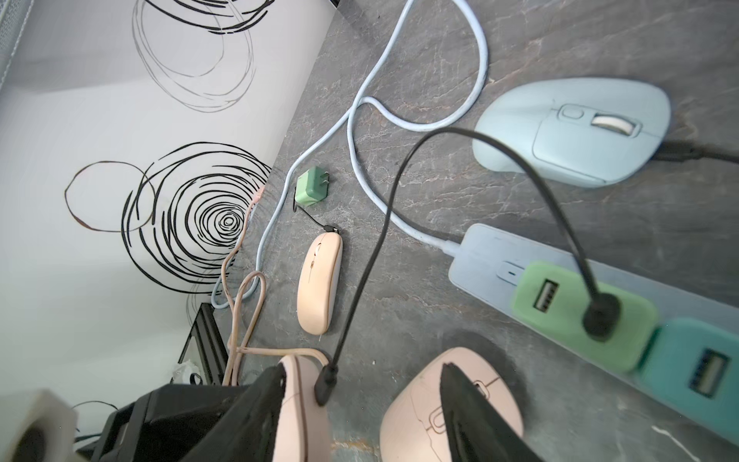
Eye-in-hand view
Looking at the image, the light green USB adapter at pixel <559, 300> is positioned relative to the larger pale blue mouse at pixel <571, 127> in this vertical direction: down.
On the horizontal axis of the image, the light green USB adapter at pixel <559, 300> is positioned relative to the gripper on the right.
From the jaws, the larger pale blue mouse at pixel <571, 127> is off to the right as seen in the photo.
